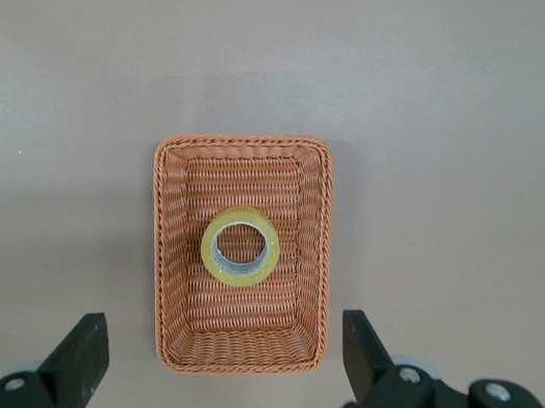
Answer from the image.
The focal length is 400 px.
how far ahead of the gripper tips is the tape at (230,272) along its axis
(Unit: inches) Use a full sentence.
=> Along the tool axis, the tape at (230,272) sits beyond the tool tip by 16 in.
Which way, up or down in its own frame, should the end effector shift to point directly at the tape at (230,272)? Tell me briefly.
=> You'd move down.
